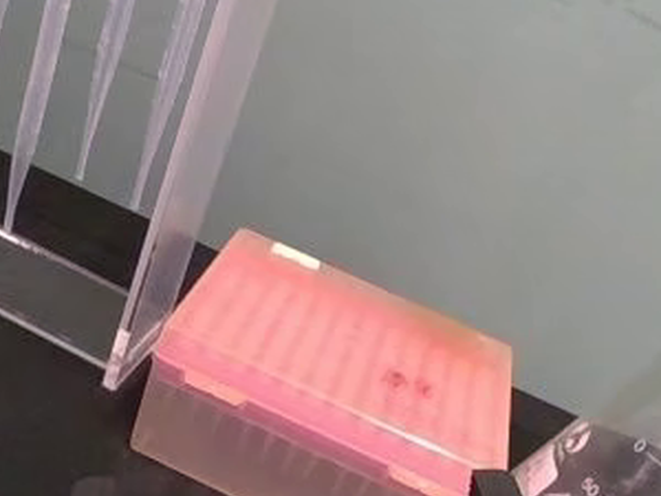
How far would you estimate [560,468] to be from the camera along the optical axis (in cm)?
28.7

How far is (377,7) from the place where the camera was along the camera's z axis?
0.660 meters

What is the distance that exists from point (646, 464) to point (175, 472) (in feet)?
0.481

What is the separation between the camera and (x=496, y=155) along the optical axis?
2.271ft

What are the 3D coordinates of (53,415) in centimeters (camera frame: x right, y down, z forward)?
(-9.6, 5.8, 29.4)

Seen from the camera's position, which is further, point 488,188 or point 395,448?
point 488,188

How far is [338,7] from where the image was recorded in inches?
26.21

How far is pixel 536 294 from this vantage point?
29.01 inches

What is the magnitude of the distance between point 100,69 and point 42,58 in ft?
0.070

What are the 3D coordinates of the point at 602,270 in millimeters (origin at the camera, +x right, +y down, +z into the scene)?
(213, 17, 716)

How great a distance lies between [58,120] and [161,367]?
536mm

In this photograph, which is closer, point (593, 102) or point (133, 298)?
point (133, 298)

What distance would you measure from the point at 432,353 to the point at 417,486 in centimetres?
5.6

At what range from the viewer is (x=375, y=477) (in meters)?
0.275

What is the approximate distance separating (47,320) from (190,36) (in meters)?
0.125

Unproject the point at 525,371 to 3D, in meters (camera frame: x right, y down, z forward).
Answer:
(0.166, 0.106, 0.776)

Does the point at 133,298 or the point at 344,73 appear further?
the point at 344,73

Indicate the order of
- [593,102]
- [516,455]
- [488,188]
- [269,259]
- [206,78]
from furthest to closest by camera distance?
[488,188] → [593,102] → [516,455] → [269,259] → [206,78]

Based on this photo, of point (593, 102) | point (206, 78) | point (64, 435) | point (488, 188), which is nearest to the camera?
point (206, 78)

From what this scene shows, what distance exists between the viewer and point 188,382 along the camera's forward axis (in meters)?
0.276

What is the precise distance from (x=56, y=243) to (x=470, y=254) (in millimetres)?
426

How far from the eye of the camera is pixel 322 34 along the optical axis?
67.7cm

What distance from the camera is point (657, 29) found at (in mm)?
634
